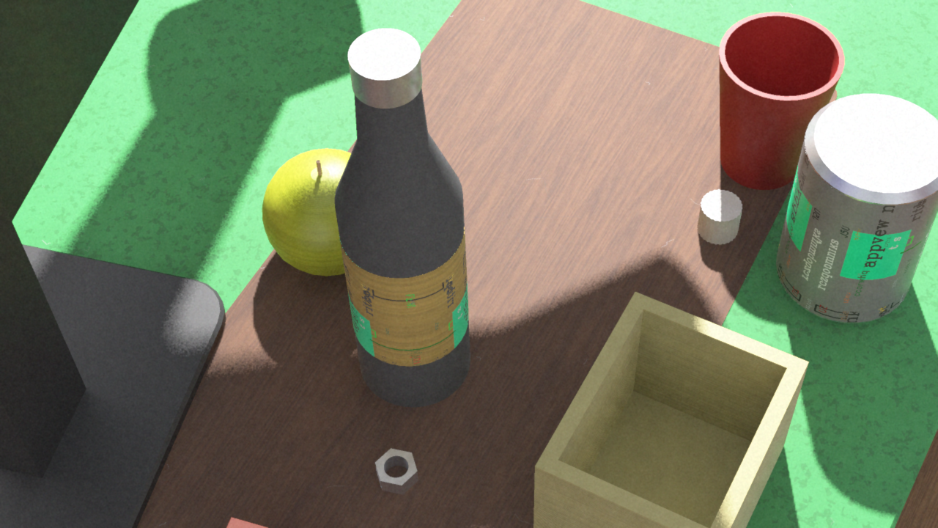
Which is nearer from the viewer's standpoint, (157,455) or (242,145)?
(157,455)

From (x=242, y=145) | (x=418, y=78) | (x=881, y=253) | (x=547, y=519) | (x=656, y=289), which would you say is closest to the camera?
(x=418, y=78)

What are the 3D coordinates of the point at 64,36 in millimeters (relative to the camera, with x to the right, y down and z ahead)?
(-203, -114, 724)

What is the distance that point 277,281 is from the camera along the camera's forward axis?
0.818 metres

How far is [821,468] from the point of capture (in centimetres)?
73.9

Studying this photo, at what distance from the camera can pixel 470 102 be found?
898mm

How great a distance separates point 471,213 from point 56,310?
0.788 ft

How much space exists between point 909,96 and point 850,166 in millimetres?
203

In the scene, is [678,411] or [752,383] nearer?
[752,383]

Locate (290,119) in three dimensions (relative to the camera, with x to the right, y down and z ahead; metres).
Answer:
(-0.110, -0.089, 0.894)

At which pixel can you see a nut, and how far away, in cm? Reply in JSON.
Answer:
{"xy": [392, 461], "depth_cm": 74.1}

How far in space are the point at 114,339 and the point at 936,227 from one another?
0.466 meters

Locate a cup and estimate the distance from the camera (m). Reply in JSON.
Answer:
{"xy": [774, 69], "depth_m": 0.839}

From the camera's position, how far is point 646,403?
76.0 centimetres

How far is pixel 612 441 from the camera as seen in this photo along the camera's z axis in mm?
747

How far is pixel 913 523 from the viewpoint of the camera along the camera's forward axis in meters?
1.415

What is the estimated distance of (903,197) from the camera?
27.76 inches

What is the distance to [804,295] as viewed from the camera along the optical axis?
0.785 meters
